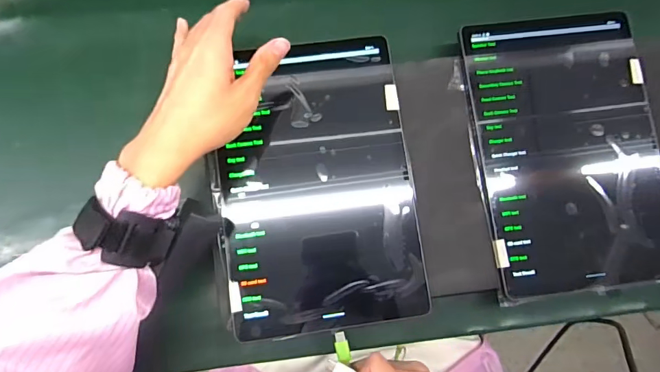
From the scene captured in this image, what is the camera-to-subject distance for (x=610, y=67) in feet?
1.33

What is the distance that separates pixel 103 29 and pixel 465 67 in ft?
1.21

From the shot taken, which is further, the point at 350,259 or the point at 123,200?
the point at 350,259

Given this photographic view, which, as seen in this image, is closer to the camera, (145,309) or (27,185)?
(145,309)

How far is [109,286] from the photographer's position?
0.27m

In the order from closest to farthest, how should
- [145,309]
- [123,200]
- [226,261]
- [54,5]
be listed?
[123,200], [145,309], [226,261], [54,5]

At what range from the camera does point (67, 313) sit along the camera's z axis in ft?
0.84

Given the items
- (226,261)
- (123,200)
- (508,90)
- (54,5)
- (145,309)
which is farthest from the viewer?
(54,5)

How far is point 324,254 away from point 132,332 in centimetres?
15.4

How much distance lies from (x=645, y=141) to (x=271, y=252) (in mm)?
354

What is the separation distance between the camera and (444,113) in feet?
1.30

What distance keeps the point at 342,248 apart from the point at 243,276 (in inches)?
3.41

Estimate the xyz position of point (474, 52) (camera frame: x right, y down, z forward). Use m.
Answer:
(0.136, -0.125, 0.393)

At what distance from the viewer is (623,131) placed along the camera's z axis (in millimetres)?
387

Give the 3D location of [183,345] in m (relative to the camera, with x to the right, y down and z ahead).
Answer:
(-0.133, 0.145, 0.380)

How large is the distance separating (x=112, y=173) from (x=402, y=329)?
0.28 m

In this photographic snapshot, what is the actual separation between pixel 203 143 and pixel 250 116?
4.4 cm

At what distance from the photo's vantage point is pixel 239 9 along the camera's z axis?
0.33 meters

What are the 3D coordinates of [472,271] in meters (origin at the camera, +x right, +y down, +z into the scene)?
(0.129, 0.077, 0.379)

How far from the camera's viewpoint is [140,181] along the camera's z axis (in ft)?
0.89

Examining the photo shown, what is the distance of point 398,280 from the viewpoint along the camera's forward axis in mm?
360

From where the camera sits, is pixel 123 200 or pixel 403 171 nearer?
pixel 123 200

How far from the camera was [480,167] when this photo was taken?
382 mm
